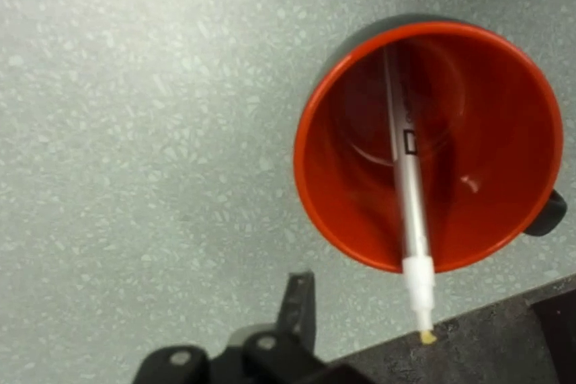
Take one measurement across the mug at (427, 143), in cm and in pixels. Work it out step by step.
Real size: about 8.8 cm
Opposite edges: (293, 150), (563, 136)
Size in pixels = sqrt((563 - 293)^2 + (150 - 136)^2) = 270 px
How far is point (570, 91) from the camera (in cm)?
24.0
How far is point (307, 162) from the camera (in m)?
0.167
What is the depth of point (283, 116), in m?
0.243
